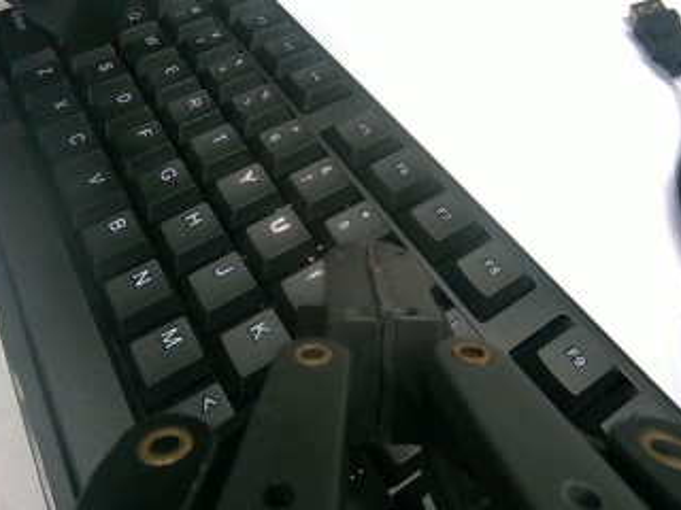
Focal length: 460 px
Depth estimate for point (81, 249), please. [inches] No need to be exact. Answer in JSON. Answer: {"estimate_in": 5}
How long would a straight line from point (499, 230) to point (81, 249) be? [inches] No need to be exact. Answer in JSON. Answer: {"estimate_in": 5}
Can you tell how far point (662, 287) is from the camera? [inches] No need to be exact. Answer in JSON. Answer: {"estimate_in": 6}
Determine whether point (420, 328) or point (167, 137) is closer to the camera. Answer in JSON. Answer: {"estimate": "point (420, 328)"}
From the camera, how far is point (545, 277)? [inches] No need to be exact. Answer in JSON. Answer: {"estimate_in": 5}
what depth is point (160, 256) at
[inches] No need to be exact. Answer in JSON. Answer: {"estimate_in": 5}
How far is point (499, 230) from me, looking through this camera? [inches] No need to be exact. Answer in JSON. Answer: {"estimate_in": 5}
